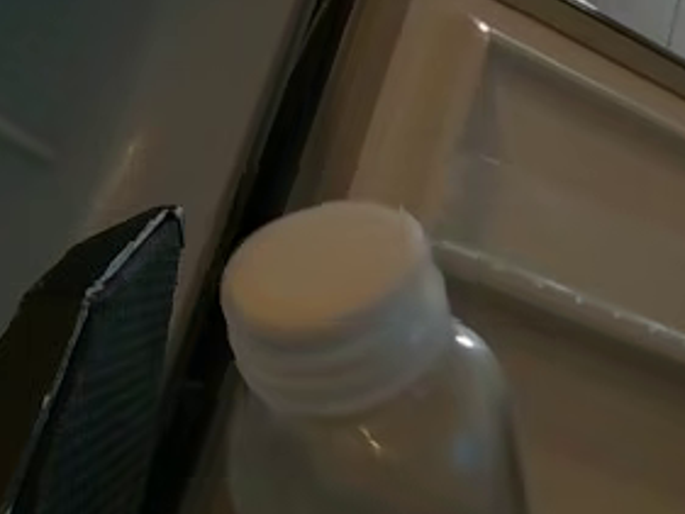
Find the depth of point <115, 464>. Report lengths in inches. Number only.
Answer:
3.4
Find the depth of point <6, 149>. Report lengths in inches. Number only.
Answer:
23.1
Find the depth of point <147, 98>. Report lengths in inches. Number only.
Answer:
23.5
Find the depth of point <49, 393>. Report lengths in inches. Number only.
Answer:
3.0
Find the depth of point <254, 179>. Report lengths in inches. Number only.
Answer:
22.3
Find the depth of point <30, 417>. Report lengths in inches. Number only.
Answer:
2.9
